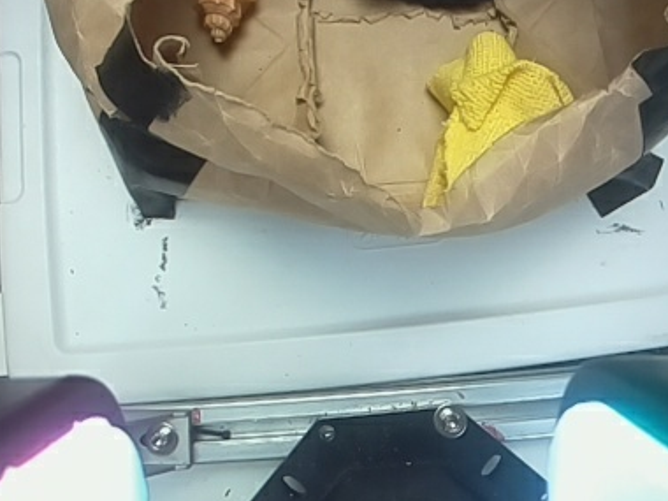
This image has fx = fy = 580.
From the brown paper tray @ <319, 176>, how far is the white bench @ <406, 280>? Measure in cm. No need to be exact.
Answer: 13 cm.
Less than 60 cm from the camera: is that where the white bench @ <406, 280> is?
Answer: Yes.
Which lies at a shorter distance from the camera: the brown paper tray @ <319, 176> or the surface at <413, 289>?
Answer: The brown paper tray @ <319, 176>.
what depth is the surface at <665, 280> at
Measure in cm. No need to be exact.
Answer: 30 cm.
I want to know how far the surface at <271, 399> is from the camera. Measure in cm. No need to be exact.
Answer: 30 cm.
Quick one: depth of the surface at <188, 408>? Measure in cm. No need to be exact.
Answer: 30 cm.
